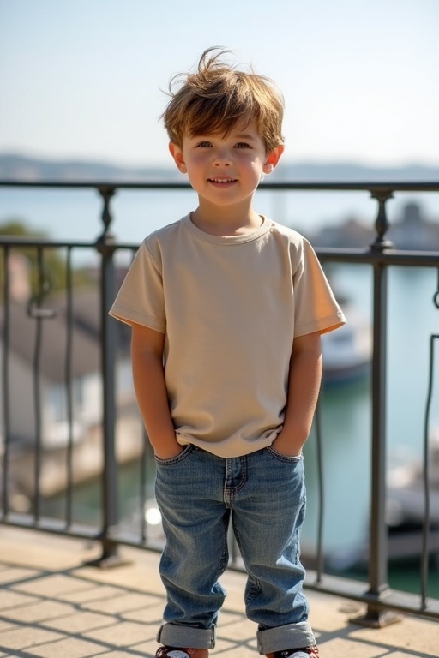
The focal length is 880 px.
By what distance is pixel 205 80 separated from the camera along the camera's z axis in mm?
1664

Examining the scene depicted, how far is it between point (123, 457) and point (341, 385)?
20.5 meters

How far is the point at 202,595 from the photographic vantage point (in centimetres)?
180

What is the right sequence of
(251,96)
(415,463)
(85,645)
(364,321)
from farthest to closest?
(364,321) > (415,463) > (85,645) > (251,96)

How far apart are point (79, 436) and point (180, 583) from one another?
48617 mm

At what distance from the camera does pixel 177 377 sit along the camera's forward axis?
5.71ft

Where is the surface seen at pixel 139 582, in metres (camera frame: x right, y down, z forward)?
(-0.26, 0.81, 2.83)

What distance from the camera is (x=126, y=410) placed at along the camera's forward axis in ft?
176

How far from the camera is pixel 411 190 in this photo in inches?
90.0

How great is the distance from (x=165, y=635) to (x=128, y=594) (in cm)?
92

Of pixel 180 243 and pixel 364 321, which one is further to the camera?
pixel 364 321

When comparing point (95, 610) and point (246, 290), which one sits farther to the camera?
point (95, 610)

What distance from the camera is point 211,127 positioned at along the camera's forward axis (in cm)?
164

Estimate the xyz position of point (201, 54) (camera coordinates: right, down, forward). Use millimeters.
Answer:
(-35, -541, 1742)

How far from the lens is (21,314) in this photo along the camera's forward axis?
53.0 m

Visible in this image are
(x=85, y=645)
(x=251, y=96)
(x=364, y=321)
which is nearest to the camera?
(x=251, y=96)

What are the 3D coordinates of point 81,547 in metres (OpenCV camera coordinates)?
(-0.51, 0.82, 3.29)

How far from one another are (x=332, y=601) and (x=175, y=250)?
148cm

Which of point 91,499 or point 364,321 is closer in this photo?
point 91,499

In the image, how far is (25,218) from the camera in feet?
257

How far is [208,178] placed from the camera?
1.68 meters

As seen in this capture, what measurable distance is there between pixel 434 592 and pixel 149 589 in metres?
34.5

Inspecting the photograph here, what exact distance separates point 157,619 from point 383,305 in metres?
1.09
